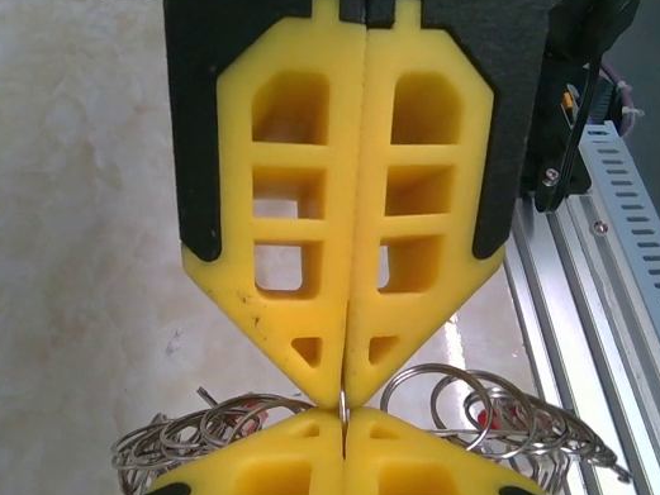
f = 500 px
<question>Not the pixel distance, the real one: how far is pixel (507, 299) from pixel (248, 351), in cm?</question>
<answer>16.9 centimetres</answer>
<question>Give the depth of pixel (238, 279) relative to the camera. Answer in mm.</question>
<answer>74 millimetres</answer>
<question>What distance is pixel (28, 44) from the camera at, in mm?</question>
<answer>410 millimetres</answer>
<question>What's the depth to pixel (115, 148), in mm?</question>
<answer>363 millimetres</answer>
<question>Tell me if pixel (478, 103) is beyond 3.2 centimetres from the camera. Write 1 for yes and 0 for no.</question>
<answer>1</answer>
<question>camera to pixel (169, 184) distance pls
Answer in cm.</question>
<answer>35.1 centimetres</answer>
